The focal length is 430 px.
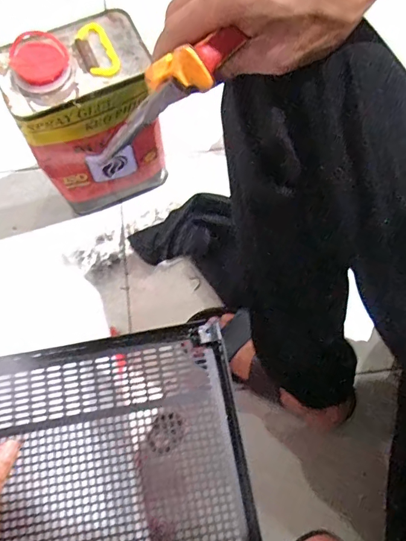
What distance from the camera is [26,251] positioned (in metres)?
0.67

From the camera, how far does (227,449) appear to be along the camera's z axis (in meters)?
0.32

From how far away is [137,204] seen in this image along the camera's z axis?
69.2cm

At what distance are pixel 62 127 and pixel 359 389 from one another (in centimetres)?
52.0

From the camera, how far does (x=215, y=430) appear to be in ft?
1.06

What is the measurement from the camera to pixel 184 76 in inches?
9.86

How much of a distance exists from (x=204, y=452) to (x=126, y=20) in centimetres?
47.0

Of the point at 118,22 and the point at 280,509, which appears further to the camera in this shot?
the point at 280,509

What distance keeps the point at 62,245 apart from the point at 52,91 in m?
0.26

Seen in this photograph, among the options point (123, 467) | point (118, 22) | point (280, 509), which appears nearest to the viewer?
point (123, 467)

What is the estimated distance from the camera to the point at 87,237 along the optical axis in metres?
0.68

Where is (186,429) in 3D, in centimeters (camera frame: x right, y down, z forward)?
(-1.2, 12.0, 32.0)

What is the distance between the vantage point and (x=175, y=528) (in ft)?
0.99

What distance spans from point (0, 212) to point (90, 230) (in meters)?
0.14

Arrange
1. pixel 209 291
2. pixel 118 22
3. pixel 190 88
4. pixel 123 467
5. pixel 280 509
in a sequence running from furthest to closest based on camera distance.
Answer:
pixel 209 291 → pixel 280 509 → pixel 118 22 → pixel 123 467 → pixel 190 88

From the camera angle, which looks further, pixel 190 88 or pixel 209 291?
pixel 209 291

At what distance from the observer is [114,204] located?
2.279 ft

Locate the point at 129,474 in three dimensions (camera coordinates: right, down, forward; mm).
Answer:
(-54, 149, 311)

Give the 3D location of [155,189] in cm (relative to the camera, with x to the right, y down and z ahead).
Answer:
(-7.8, -13.3, 70.1)

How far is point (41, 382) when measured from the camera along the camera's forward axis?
0.33 metres

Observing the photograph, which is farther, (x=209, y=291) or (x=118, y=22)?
(x=209, y=291)

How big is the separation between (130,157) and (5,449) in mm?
404
